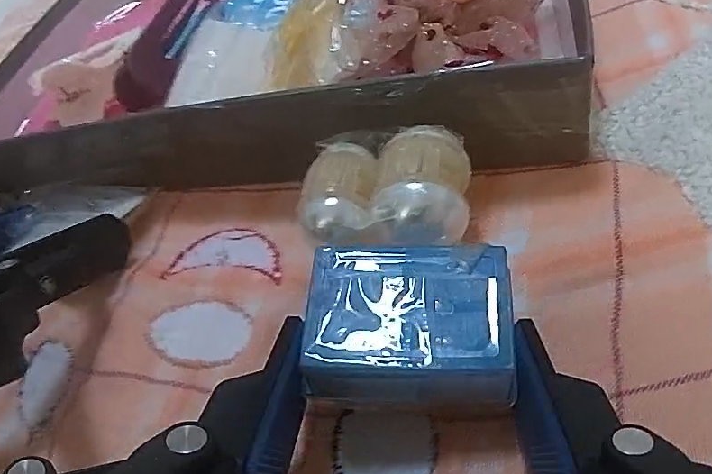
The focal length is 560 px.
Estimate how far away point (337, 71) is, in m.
0.17
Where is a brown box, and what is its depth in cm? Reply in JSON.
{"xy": [515, 111], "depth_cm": 15.2}
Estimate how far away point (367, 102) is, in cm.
15.5
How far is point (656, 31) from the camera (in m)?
0.20
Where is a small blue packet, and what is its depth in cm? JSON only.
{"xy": [401, 327], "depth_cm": 10.4}
